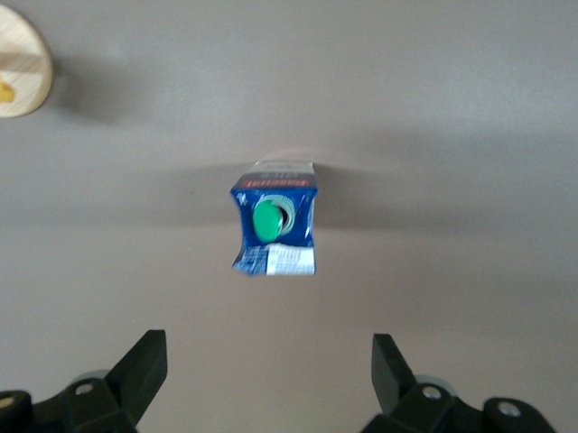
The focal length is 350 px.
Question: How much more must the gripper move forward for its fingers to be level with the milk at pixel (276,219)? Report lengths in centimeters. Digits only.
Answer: 11.2

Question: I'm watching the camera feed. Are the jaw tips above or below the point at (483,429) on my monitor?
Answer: above

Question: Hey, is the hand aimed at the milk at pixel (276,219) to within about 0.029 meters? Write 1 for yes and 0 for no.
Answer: 0

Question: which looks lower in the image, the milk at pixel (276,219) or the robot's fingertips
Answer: the robot's fingertips

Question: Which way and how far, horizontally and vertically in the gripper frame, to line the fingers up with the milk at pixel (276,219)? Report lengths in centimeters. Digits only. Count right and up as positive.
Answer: (-0.1, 5.3)

